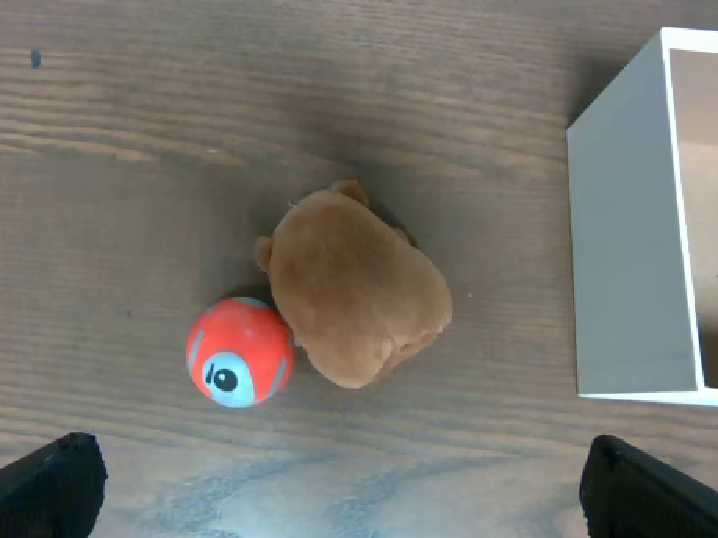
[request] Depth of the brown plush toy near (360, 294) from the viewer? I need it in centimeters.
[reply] 23.6 centimeters
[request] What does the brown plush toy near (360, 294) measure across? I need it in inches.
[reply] 2.8 inches
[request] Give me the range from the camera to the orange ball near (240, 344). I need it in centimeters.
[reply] 25.6 centimeters
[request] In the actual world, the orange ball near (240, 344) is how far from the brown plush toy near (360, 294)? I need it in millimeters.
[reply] 68 millimeters
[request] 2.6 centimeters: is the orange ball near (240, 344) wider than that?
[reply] Yes
